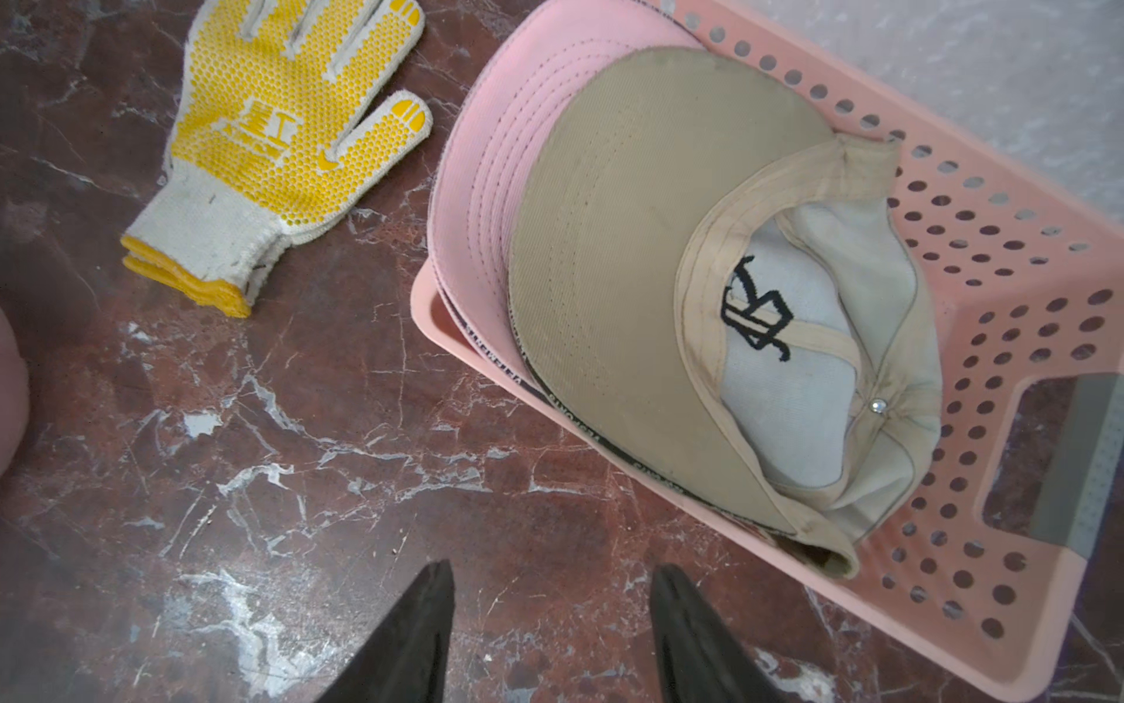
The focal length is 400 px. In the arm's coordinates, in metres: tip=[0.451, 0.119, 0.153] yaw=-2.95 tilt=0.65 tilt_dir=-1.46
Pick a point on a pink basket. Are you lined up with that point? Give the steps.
Pink basket: at (969, 589)
Where the gripper would land if lowered vertically: (536, 493)
Gap right in the picture ≈ 0.201 m
Gap up in the picture ≈ -0.032 m
Picture right, in the arm's axes = (cos(yaw), sin(yaw)) = (cos(-2.95), sin(-2.95)) = (-0.982, -0.190)
Picture up, in the arm's axes = (-sin(yaw), cos(yaw)) = (0.190, -0.982)
Move = gap right × picture right + gap up × picture up = 0.201 × (-0.982, -0.190) + (-0.032) × (0.190, -0.982) = (-0.203, -0.007) m
Goal = tip + move = (0.451, 0.119) + (-0.203, -0.007) = (0.248, 0.112) m
Length of the move = √((-0.203)² + (-0.007)²) = 0.203 m
Lined up (within 0.02 m)? 0.203 ≥ 0.02, so no
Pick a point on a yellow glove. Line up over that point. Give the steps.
Yellow glove: at (271, 159)
Where the gripper would land if lowered vertically: (536, 493)
Gap right in the picture ≈ -0.164 m
Gap up in the picture ≈ 0.185 m
Picture right, in the arm's axes = (cos(yaw), sin(yaw)) = (cos(-2.95), sin(-2.95)) = (-0.982, -0.190)
Picture up, in the arm's axes = (-sin(yaw), cos(yaw)) = (0.190, -0.982)
Move = gap right × picture right + gap up × picture up = -0.164 × (-0.982, -0.190) + 0.185 × (0.190, -0.982) = (0.196, -0.151) m
Goal = tip + move = (0.451, 0.119) + (0.196, -0.151) = (0.647, -0.032) m
Length of the move = √(0.196² + (-0.151)²) = 0.247 m
Lined up to begin with (within 0.02 m)? 0.247 ≥ 0.02, so no
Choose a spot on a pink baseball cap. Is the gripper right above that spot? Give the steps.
Pink baseball cap: at (575, 35)
Where the gripper would land if lowered vertically: (536, 493)
Gap right in the picture ≈ 0.011 m
Gap up in the picture ≈ 0.185 m
Picture right, in the arm's axes = (cos(yaw), sin(yaw)) = (cos(-2.95), sin(-2.95)) = (-0.982, -0.190)
Picture up, in the arm's axes = (-sin(yaw), cos(yaw)) = (0.190, -0.982)
Move = gap right × picture right + gap up × picture up = 0.011 × (-0.982, -0.190) + 0.185 × (0.190, -0.982) = (0.024, -0.184) m
Goal = tip + move = (0.451, 0.119) + (0.024, -0.184) = (0.475, -0.065) m
Length of the move = √(0.024² + (-0.184)²) = 0.186 m
Lined up (within 0.02 m)? 0.186 ≥ 0.02, so no
